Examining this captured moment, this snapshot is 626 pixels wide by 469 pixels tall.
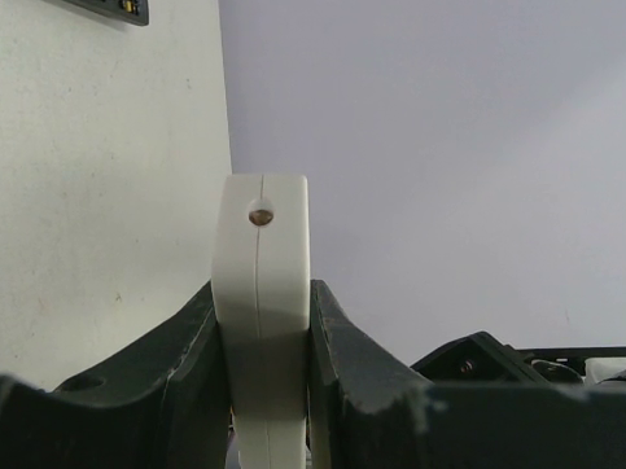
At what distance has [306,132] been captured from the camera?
815 millimetres

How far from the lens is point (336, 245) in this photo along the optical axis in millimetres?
835

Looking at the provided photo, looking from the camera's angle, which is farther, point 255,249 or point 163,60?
point 163,60

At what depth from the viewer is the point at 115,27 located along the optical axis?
42.6 centimetres

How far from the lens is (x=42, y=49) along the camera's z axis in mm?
319

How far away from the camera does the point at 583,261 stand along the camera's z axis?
803 millimetres

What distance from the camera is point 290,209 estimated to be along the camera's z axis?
10.6cm

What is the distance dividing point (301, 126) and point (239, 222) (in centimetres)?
73.1

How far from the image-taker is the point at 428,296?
833 mm

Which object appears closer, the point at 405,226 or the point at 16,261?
the point at 16,261

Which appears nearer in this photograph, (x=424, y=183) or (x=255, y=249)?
(x=255, y=249)

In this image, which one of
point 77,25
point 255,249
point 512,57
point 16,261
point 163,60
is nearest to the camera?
point 255,249

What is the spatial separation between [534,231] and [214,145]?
0.50 metres

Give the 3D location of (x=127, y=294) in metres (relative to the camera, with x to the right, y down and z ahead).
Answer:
(-0.157, 0.051, 0.425)

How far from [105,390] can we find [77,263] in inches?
12.34

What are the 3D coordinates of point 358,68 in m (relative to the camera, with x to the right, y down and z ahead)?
(0.070, -0.259, 0.793)

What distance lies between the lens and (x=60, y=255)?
330mm

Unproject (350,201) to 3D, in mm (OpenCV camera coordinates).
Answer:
(59, -53, 823)

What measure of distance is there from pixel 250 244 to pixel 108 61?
0.38 m

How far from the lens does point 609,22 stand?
750 mm

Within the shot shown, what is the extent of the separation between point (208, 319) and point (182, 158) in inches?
19.89

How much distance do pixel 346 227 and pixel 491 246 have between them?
22.9 centimetres

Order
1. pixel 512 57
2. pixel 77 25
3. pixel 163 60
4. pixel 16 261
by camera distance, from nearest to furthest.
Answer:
pixel 16 261 → pixel 77 25 → pixel 163 60 → pixel 512 57
